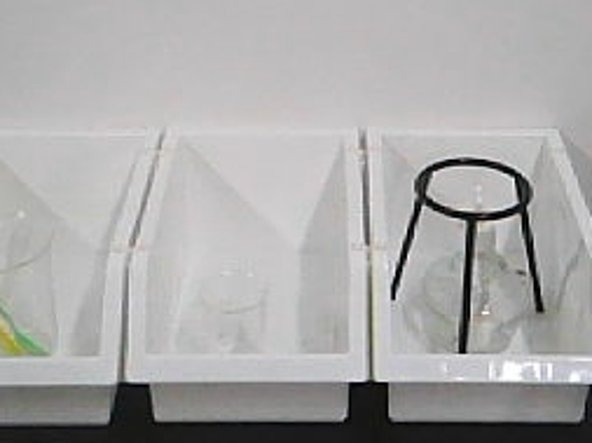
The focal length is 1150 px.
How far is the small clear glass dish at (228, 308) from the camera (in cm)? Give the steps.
Edges: (195, 308), (260, 308)
Real size: about 4.9 cm
Size in the image = 260 - 195 = 65 px
Distance = focal length * real size / size in the image = 1150 * 4.9 / 65 = 86.7 cm
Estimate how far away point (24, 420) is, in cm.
76.8
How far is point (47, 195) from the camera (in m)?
0.922
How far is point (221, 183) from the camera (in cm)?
92.3
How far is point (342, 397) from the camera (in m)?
0.757
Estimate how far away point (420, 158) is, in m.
0.910
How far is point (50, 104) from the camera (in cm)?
90.5
